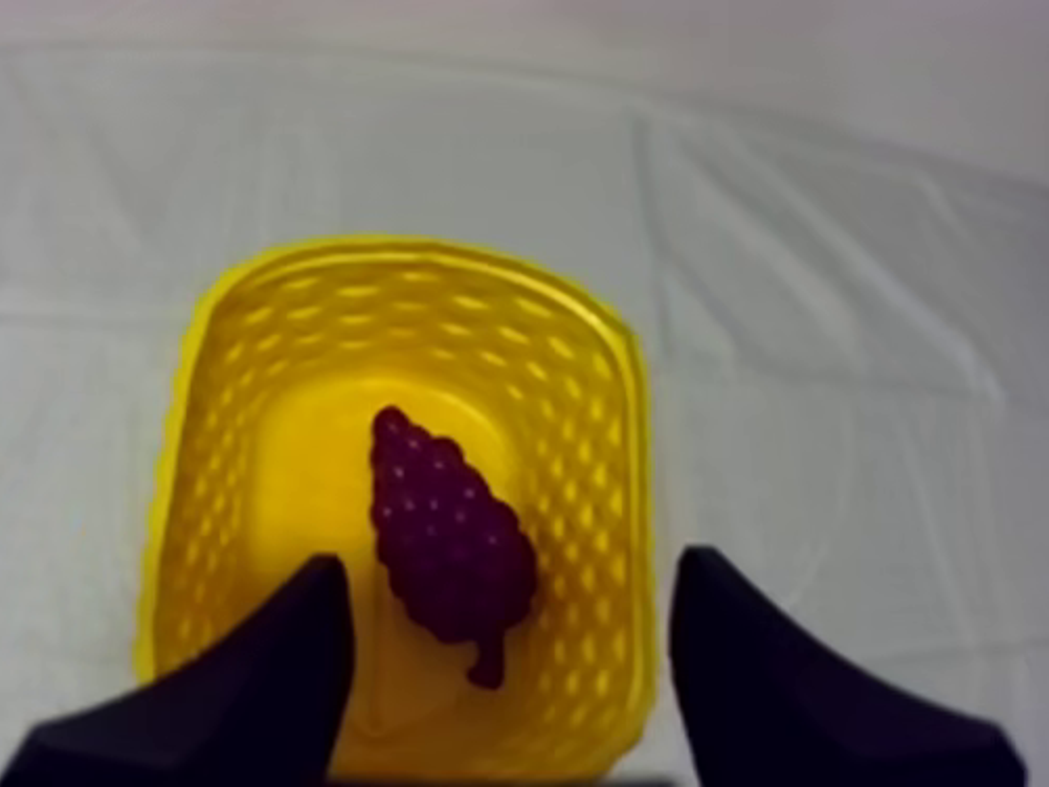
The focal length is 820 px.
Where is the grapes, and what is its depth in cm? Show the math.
Location: (444, 543)
Opposite edges: (392, 589), (499, 498)
Apparent span = √((499 − 392)² + (589 − 498)²) = 140 px
Physical span ≈ 6.3 cm
Distance from the camera = focal length × physical span / apparent span = 820 × 6.3 / 140 = 36.9 cm
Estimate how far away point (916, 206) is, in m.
0.572
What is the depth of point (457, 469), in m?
0.364
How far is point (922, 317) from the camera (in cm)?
52.4
